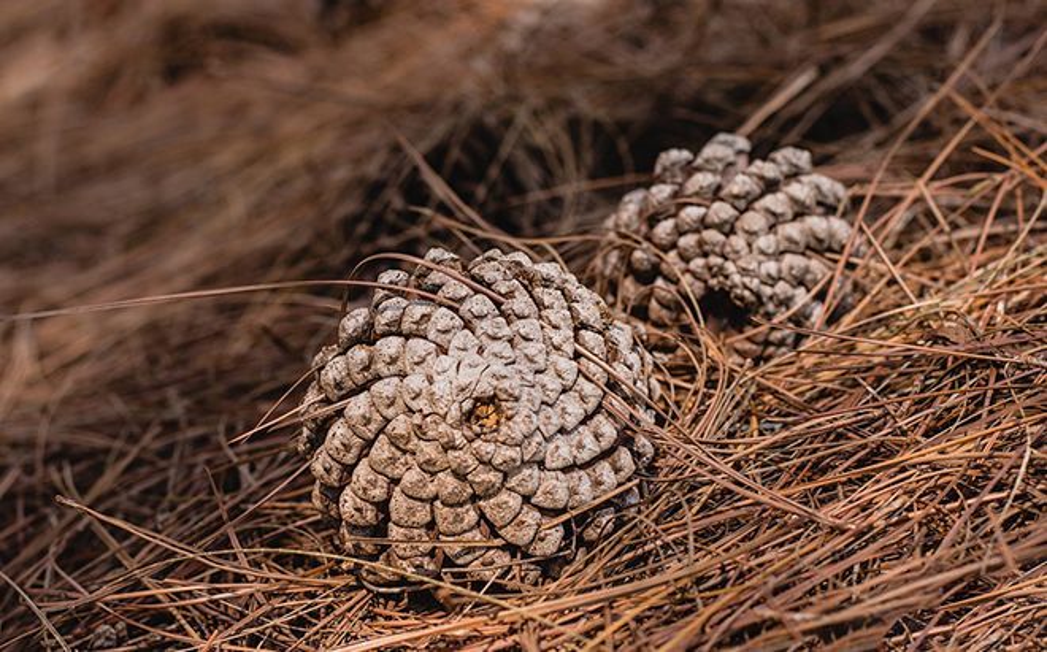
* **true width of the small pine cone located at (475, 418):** 8 cm
